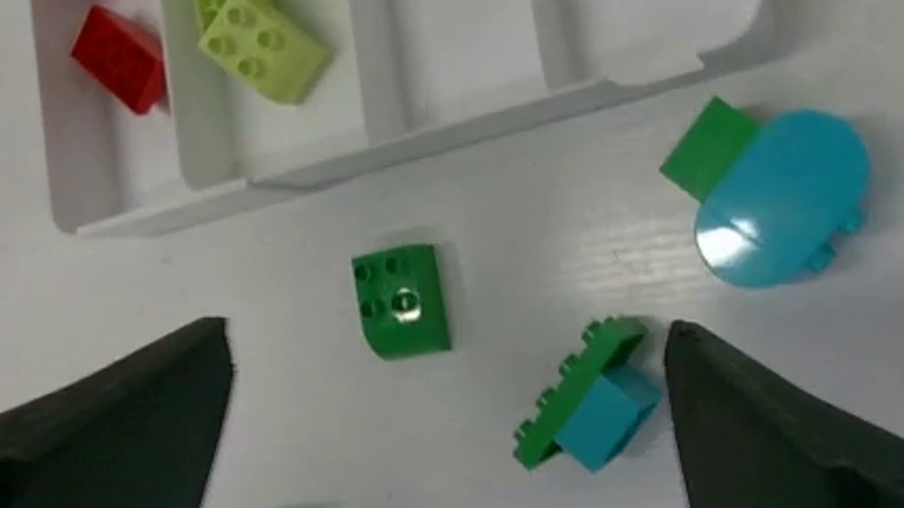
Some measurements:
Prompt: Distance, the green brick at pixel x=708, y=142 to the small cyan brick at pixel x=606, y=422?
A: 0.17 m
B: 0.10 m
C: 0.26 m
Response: B

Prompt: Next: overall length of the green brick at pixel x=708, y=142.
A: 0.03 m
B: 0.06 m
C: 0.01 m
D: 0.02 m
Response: A

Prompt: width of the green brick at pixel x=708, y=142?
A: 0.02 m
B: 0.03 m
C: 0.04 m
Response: A

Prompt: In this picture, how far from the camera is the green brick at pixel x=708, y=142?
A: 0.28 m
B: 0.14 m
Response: A

